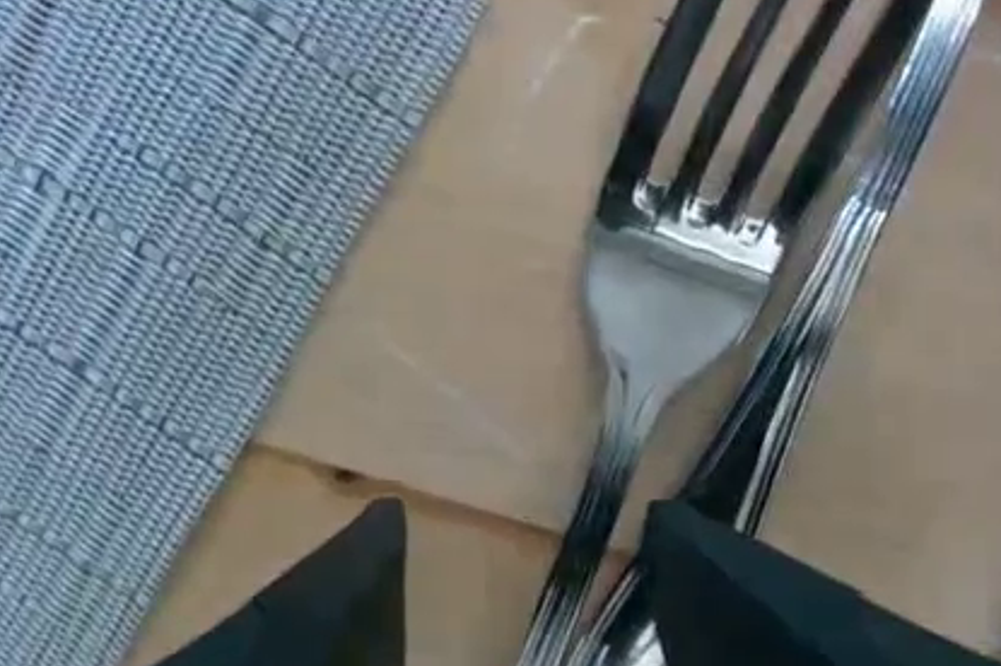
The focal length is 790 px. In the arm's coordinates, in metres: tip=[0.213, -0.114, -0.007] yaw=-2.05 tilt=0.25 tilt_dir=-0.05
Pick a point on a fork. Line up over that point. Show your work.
Fork: at (642, 341)
Spot straight below the gripper: (557, 541)
Error right in the image ≈ 0.011 m
Error up in the image ≈ 0.028 m
Image right, in the arm's axes = (cos(yaw), sin(yaw)) = (cos(-2.05), sin(-2.05)) = (-0.461, -0.887)
Image up, in the arm's axes = (-sin(yaw), cos(yaw)) = (0.887, -0.461)
Move = error right · image right + error up · image up = 0.011 · (-0.461, -0.887) + 0.028 · (0.887, -0.461) = (0.020, -0.023) m
Goal = tip + move = (0.213, -0.114) + (0.020, -0.023) = (0.233, -0.137) m
Length of the move = √(0.020² + (-0.023)²) = 0.030 m
Lined up to begin with (within 0.02 m)? 0.030 ≥ 0.02, so no
